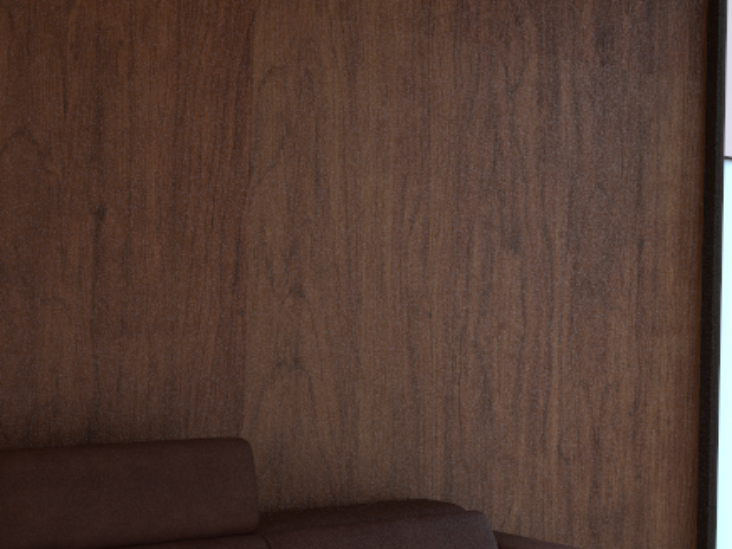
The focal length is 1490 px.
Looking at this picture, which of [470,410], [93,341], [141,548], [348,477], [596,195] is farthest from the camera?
[596,195]

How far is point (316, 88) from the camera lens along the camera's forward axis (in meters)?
3.66

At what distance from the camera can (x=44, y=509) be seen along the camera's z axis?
2.98 m

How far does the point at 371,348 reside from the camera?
3.77m

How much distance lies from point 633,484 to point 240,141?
1.67 m

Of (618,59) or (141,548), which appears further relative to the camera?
(618,59)

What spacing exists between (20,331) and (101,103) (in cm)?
53

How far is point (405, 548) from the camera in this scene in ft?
11.3

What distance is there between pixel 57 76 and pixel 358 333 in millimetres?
994

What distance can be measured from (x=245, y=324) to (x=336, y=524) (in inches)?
20.4

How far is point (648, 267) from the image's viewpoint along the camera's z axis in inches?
174

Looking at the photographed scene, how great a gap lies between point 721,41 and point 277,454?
1.99m

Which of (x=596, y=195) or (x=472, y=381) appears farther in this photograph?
(x=596, y=195)

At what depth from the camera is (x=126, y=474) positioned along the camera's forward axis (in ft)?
10.2

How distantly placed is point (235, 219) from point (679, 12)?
1.73 meters

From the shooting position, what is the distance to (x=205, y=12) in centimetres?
347

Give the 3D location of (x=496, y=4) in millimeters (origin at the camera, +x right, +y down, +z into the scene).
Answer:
(354, -735, 4027)

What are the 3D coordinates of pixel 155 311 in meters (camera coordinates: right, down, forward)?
(-0.47, 0.08, 3.40)

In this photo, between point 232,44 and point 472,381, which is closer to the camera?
point 232,44

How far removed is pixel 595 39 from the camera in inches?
168

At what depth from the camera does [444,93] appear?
3.91 m

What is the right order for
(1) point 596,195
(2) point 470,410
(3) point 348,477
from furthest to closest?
(1) point 596,195 > (2) point 470,410 > (3) point 348,477

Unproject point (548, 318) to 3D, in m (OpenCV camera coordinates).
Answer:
(0.51, 0.12, 4.16)
